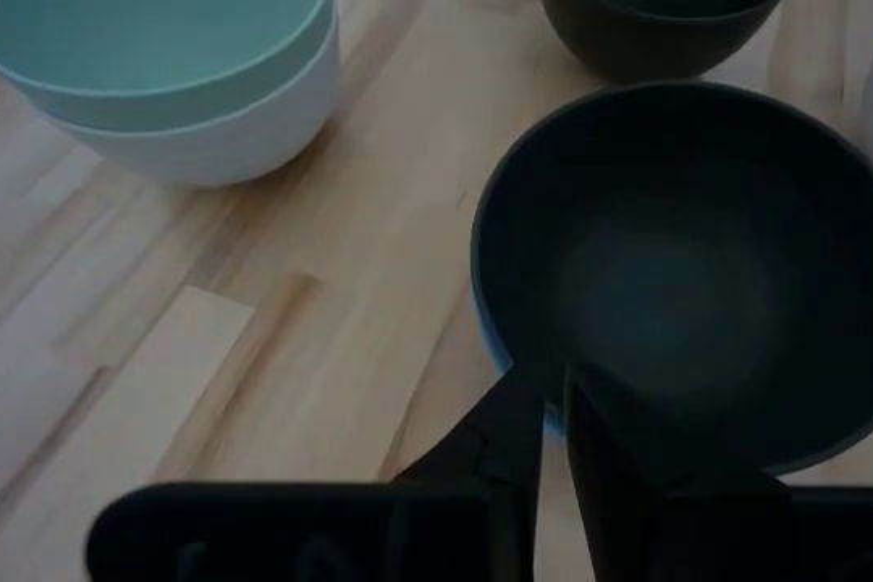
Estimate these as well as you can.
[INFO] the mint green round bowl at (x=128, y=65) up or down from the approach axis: up
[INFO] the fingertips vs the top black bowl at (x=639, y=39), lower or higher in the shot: lower
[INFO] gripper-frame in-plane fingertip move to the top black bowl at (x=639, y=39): right: 5 centimetres / up: 9 centimetres
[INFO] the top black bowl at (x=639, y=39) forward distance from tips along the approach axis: 19 centimetres
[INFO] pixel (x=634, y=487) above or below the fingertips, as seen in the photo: below
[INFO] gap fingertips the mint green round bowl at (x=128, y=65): 31 centimetres
